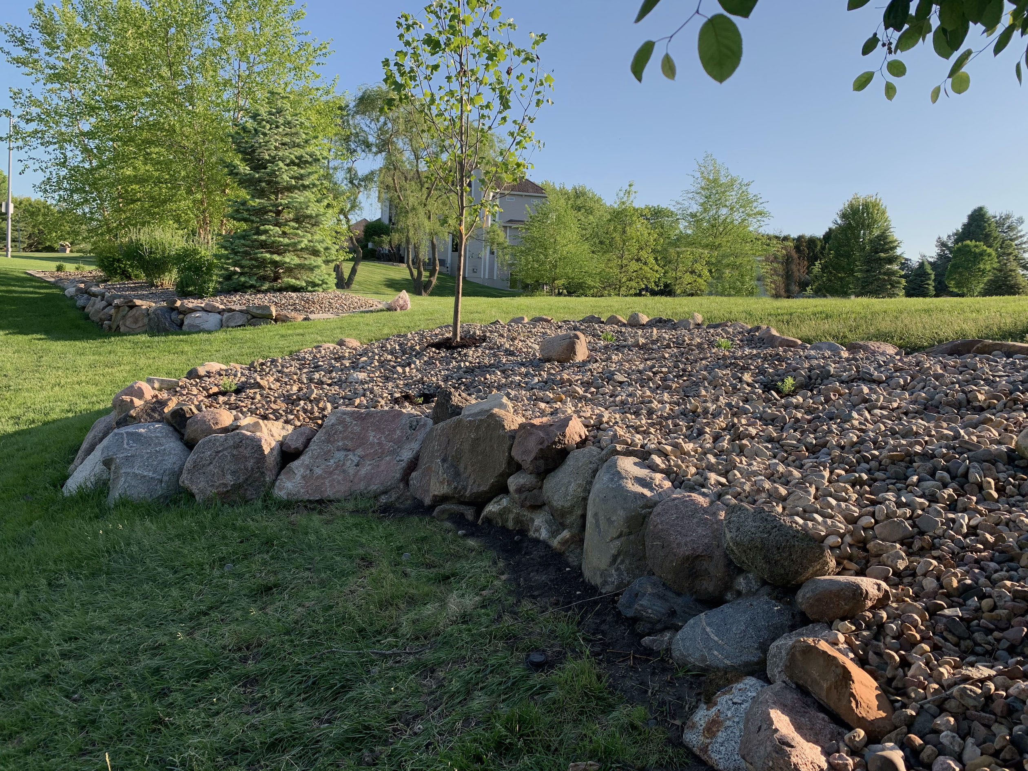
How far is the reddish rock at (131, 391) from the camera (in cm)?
508.2
